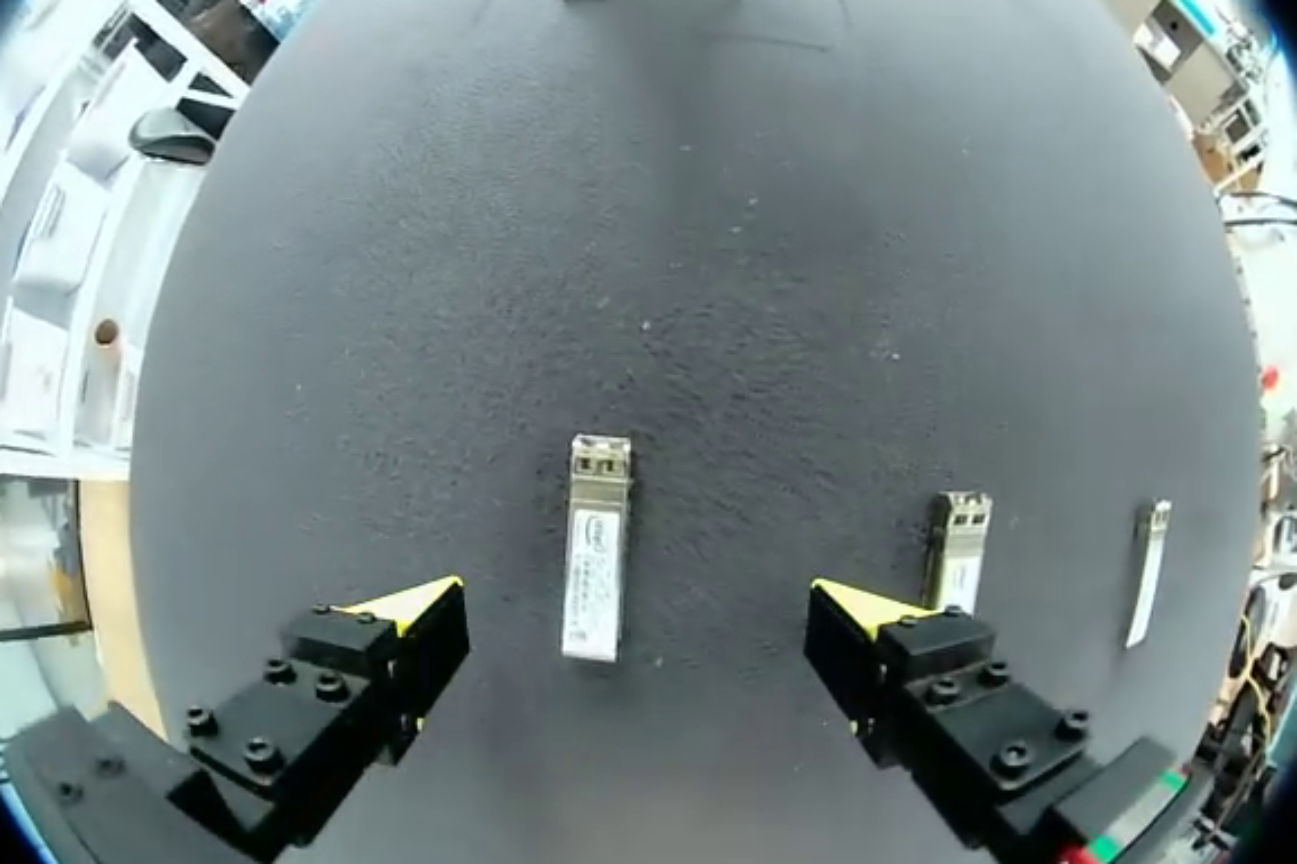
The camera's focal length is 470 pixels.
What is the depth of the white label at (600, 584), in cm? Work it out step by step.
Physical span ≈ 1.3 cm
Endpoints: (566, 583), (620, 586)
Span in pixels = sqrt((620 - 566)^2 + (586 - 583)^2) = 54 px
Distance from the camera = focal length * physical span / span in pixels = 470 * 1.3 / 54 = 11.3 cm
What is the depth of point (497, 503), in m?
0.12
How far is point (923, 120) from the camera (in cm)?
12.2
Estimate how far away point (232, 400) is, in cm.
13.4
